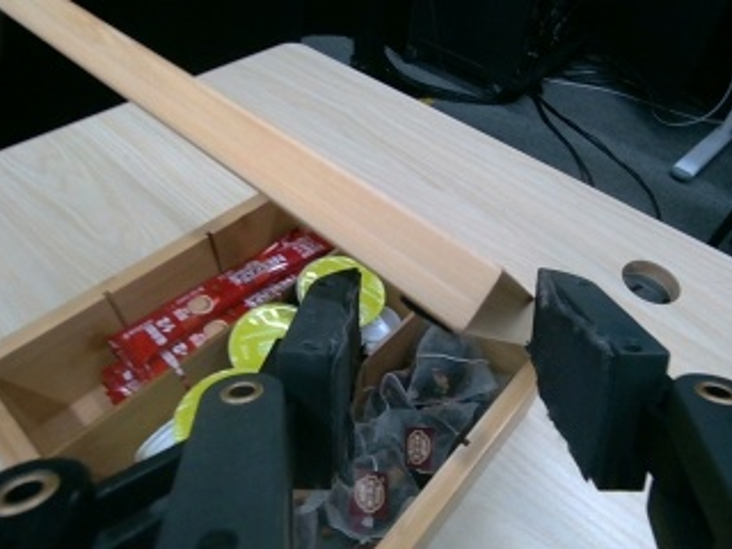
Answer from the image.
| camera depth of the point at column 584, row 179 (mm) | 1523 |
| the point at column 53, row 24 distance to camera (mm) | 170 |
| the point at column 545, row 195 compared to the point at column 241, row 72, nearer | point at column 545, row 195 |
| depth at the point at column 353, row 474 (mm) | 234 |
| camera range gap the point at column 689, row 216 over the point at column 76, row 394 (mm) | 1104 |
